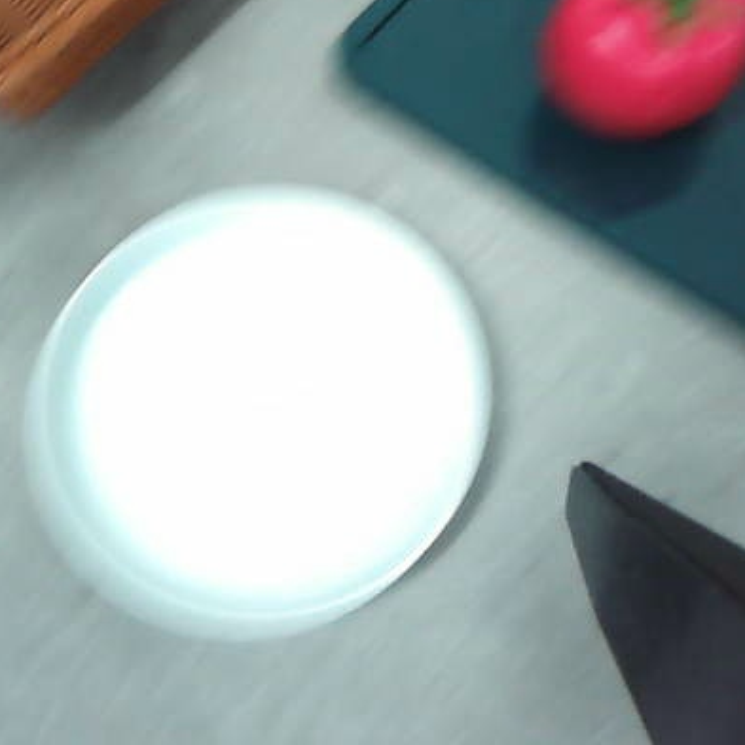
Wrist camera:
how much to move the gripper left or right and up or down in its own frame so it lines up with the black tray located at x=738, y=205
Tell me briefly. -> Move the gripper 199 mm right and 27 mm down.
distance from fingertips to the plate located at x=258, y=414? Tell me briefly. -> The fingertips are 241 mm from the plate located at x=258, y=414.
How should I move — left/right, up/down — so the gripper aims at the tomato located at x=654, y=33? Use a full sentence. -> Move 150 mm right and 44 mm up to align with the tomato located at x=654, y=33.
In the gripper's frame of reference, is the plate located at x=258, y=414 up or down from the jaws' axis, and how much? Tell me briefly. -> It's 109 mm down.
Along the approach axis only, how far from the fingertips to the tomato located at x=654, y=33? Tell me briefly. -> Roughly 243 mm.
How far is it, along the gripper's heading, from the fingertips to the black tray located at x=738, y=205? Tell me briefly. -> Roughly 246 mm ahead of the tips.
